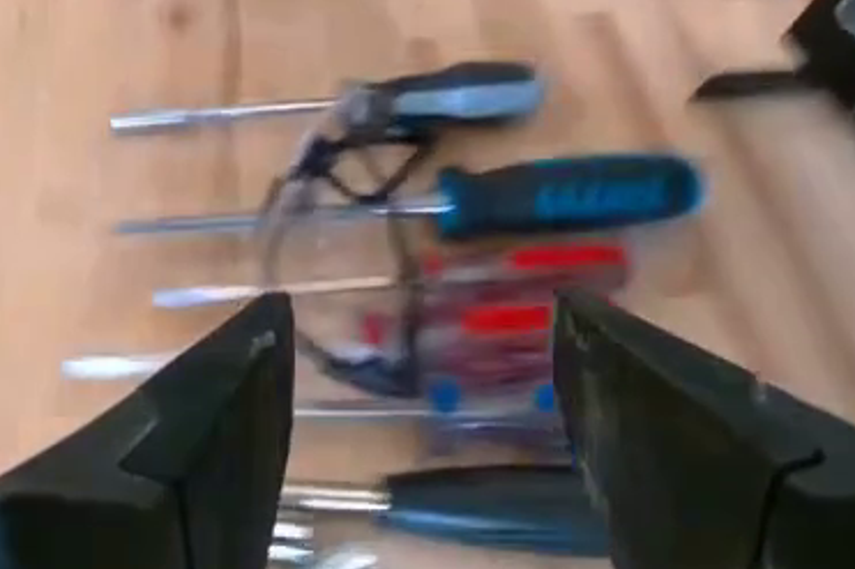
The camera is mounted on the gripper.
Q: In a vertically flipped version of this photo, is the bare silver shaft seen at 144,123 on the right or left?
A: left
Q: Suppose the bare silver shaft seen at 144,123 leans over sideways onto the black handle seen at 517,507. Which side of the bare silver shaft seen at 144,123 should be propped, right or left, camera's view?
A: right
